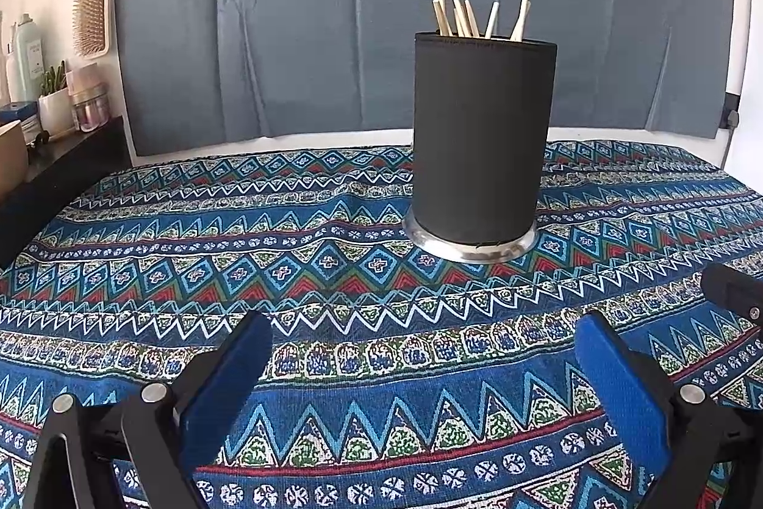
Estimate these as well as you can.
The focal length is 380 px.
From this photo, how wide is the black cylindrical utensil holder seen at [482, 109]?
In reality, the black cylindrical utensil holder seen at [482, 109] is 9.7 centimeters wide.
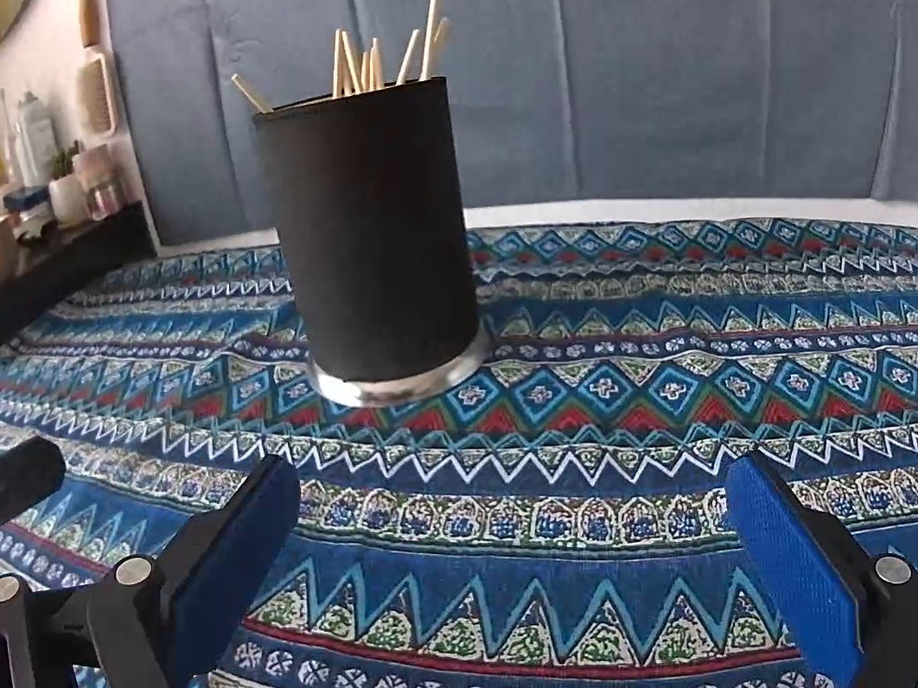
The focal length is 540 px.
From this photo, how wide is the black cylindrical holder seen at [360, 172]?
In reality, the black cylindrical holder seen at [360, 172] is 9.8 centimeters wide.
